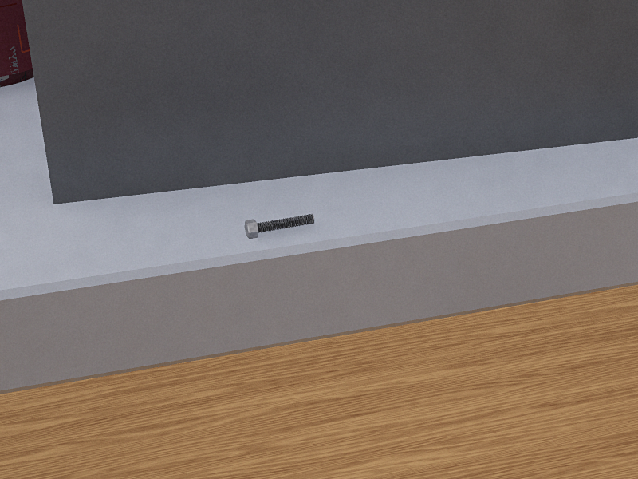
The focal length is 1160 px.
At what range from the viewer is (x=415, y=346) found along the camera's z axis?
66.78 inches

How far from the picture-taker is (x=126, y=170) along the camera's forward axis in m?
0.36

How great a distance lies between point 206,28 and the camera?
0.35 meters

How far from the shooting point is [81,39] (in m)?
0.35

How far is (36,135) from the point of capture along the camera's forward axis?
44.3 centimetres

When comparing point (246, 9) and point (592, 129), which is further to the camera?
point (592, 129)

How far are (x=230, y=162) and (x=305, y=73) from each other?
37 mm

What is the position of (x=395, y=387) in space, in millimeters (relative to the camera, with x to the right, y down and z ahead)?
(105, 203, 1582)

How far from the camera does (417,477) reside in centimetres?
137.2

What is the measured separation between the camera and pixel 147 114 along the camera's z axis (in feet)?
1.17

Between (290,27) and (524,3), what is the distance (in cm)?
7.5

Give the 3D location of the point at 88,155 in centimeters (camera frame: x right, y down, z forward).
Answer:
(-7.2, -2.6, 35.9)

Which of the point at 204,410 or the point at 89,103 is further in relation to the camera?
the point at 204,410

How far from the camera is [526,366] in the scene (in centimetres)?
161.5

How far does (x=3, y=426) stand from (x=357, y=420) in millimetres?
477

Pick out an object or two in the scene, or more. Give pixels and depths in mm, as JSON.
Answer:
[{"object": "bolt", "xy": [276, 224], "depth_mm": 323}]

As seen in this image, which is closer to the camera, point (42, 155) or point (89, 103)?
point (89, 103)

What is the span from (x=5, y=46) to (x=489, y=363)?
47.38 inches
